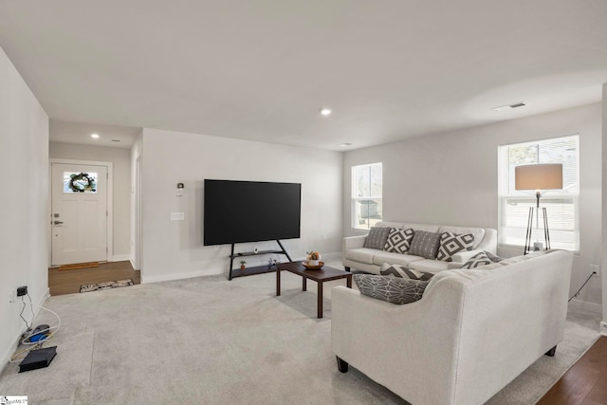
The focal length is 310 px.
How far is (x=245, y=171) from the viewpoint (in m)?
5.83

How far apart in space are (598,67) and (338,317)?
3122mm

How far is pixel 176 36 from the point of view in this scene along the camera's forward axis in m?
2.23

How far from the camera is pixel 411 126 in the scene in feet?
15.8

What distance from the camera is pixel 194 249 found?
17.4 ft

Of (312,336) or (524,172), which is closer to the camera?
(312,336)

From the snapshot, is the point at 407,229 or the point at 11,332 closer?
the point at 11,332

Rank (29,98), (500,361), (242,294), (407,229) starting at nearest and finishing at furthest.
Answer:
(500,361) < (29,98) < (242,294) < (407,229)

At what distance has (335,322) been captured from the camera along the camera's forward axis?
2.30 metres

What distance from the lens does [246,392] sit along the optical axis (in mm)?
2092

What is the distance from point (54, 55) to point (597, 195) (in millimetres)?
5668

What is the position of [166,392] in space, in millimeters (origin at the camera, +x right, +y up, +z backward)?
(-931, -1289, -2107)

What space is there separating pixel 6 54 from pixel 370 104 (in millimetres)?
3433

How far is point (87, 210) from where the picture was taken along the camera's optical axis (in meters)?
6.52

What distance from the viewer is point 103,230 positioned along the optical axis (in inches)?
262

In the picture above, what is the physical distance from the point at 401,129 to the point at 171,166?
3.80m

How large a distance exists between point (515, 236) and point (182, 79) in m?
4.71

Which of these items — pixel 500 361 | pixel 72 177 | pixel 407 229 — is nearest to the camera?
pixel 500 361

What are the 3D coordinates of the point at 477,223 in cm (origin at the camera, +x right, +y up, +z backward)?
(266, -32, -473)

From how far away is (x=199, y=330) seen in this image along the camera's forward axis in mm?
3105

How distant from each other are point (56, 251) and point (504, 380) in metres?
7.51

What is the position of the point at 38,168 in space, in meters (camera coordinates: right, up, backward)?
(-3.11, 0.40, -3.64)

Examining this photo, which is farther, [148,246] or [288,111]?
[148,246]
